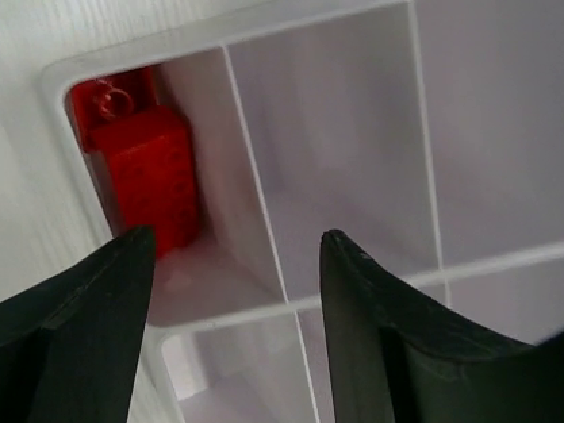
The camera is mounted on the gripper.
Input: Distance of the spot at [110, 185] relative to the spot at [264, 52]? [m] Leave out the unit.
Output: 0.097
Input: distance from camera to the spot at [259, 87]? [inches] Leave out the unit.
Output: 9.8
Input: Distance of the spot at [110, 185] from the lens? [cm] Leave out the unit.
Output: 19.2
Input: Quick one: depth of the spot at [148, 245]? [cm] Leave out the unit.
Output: 14.2
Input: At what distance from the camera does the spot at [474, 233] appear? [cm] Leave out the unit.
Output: 20.2
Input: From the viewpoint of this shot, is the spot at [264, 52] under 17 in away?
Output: Yes
